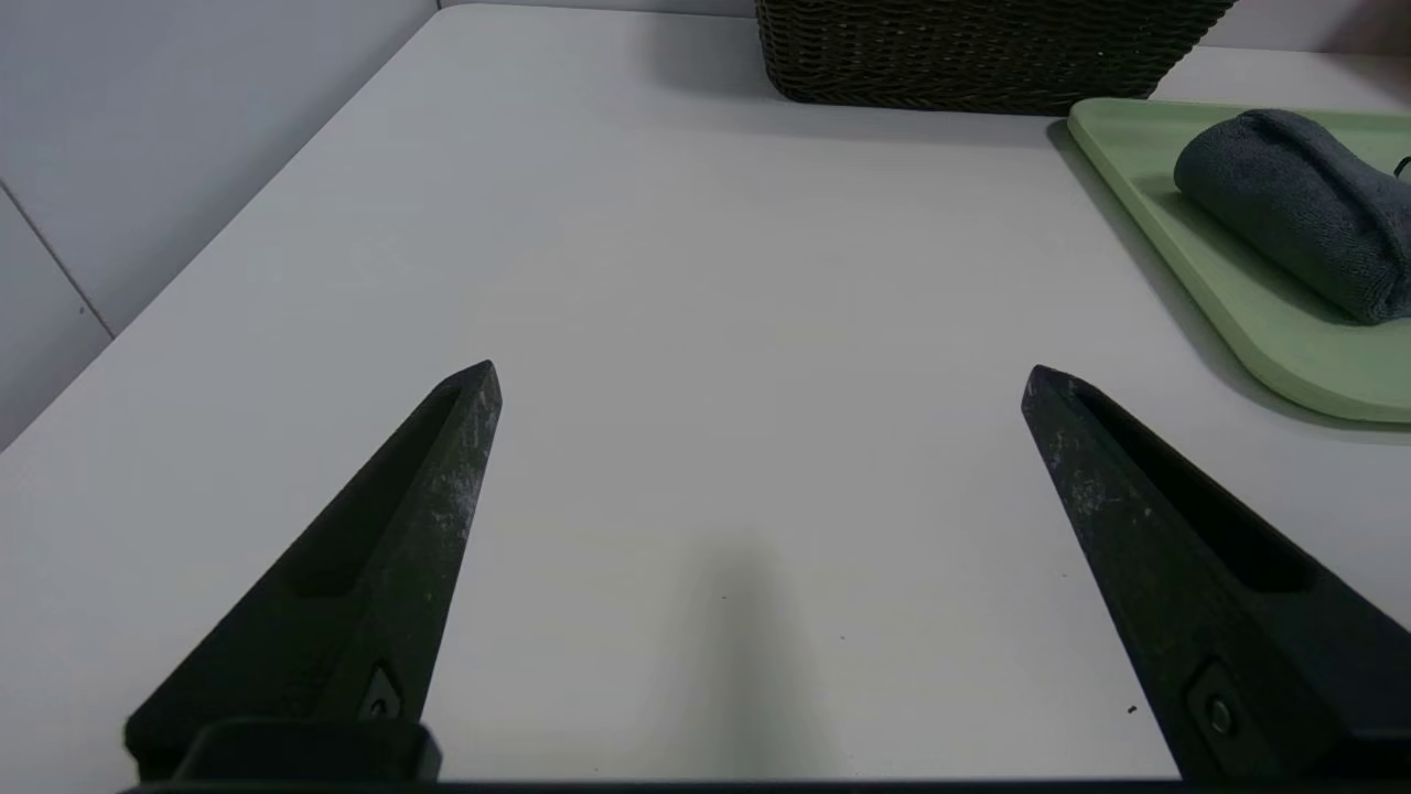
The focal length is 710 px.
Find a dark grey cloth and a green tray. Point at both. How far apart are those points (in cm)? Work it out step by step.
Dark grey cloth: pixel (1315, 207), depth ≈ 29.6 cm
Green tray: pixel (1329, 362), depth ≈ 27.4 cm
Gap across the image ≈ 6.7 cm
Depth gap = 29.6 - 27.4 = 2.2 cm
Total distance = √(gap across the image² + depth gap²) = √(6.7² + 2.2²) = 7.1 cm
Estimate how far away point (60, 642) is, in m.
0.179
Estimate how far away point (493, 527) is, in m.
0.209
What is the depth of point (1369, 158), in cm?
40.5
